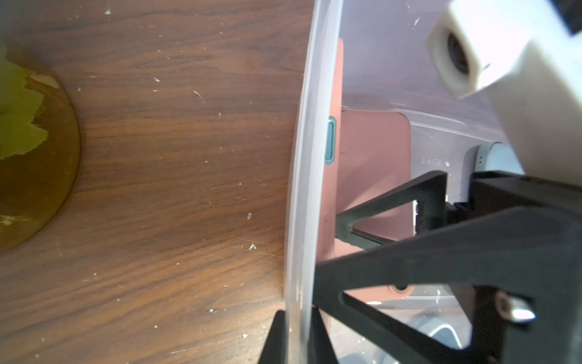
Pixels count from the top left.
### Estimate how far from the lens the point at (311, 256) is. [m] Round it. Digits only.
0.08

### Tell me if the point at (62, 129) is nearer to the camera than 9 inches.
yes

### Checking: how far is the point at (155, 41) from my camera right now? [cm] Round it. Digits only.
16

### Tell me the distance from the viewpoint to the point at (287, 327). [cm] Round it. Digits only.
8

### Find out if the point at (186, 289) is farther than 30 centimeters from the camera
no

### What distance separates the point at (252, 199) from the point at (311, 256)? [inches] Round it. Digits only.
4

